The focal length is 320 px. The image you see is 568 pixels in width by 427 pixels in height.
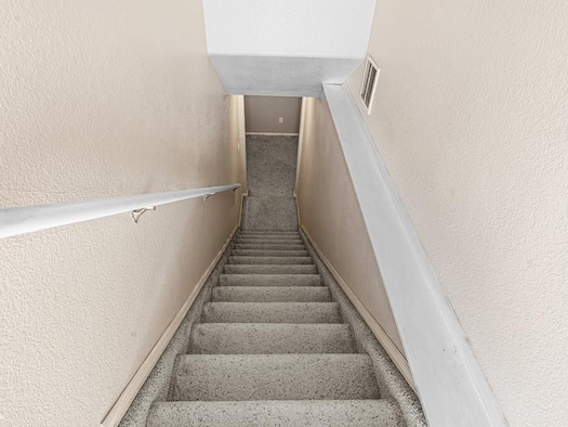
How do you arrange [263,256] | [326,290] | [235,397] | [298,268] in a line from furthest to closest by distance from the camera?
[263,256] → [298,268] → [326,290] → [235,397]

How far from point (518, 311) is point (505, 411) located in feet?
0.88

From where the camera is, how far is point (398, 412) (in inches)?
40.8

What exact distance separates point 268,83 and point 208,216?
142cm

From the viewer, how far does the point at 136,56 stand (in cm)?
101

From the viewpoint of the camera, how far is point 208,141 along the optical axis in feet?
7.78

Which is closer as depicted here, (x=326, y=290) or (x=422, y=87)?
(x=422, y=87)

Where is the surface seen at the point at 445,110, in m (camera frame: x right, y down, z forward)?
(0.57, -0.37, 1.15)

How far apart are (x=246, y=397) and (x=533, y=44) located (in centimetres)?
138

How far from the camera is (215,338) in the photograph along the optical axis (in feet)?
5.08

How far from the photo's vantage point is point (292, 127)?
736 centimetres

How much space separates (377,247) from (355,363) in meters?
0.47

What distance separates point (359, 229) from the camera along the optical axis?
5.60 ft

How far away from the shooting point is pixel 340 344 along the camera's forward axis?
1538 millimetres

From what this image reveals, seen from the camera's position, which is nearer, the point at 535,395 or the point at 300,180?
the point at 535,395

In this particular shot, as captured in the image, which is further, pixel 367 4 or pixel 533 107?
pixel 367 4

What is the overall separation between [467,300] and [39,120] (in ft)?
3.84

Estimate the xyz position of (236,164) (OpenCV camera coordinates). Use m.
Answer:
(-0.70, -0.72, 4.64)

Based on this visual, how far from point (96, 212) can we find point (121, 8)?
68 cm

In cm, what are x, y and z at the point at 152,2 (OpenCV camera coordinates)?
(-48, -76, 113)

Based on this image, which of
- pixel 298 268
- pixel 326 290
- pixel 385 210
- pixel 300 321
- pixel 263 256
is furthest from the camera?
pixel 263 256

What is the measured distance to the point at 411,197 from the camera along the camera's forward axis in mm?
1378

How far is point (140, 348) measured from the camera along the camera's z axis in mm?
1074
